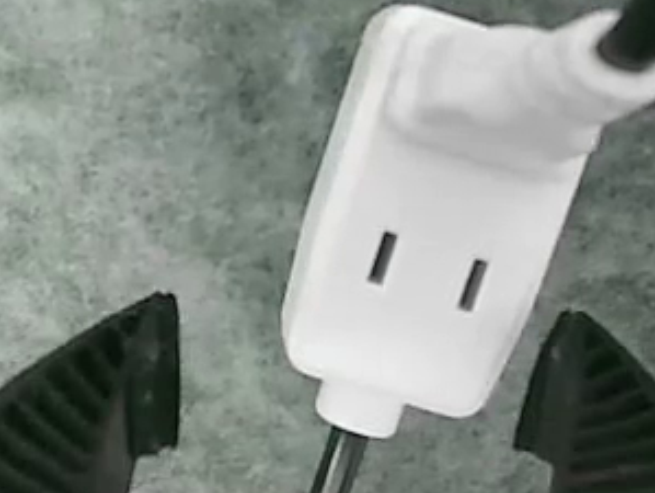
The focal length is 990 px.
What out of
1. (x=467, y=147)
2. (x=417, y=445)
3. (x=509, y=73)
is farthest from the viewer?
(x=417, y=445)

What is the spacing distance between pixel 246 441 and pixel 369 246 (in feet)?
0.157

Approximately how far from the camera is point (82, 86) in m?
0.138

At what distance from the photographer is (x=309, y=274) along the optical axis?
0.127m

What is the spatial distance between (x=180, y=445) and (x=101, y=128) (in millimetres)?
52

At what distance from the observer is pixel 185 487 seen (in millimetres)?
159

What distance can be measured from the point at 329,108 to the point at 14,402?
0.202 feet

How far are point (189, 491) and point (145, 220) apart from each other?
45mm

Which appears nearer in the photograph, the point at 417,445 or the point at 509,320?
the point at 509,320

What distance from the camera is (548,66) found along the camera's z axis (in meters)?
0.088

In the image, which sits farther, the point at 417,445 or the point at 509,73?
the point at 417,445

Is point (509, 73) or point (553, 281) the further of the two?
point (553, 281)

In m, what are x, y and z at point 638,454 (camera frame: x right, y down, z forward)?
(0.032, 0.021, 0.107)

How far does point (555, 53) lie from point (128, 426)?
62 mm

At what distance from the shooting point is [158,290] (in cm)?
14.9

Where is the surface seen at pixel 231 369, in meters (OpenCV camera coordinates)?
(-0.015, 0.019, 0.153)

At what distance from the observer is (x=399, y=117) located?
0.387 ft

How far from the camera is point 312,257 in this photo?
0.127 metres

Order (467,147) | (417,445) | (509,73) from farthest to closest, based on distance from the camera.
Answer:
(417,445)
(467,147)
(509,73)

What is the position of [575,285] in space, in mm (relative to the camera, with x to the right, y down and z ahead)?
(37, 6, 151)

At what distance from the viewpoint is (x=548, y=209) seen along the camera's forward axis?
125 mm

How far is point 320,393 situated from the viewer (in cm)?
13.9
